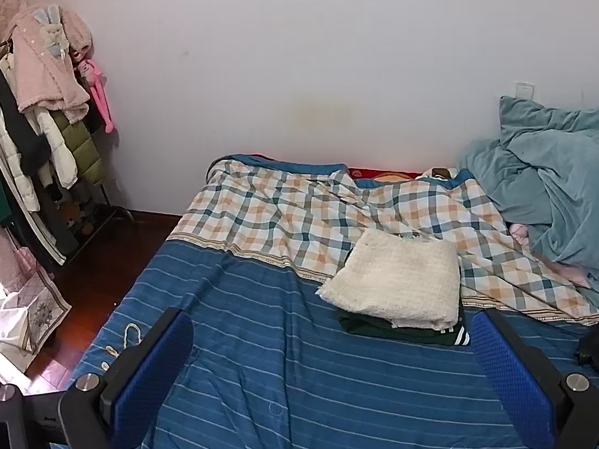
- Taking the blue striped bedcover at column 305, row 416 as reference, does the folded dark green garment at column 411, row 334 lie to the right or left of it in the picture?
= right
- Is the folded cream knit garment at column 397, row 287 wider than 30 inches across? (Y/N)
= N
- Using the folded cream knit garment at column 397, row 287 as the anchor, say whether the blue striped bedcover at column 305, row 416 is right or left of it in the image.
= left
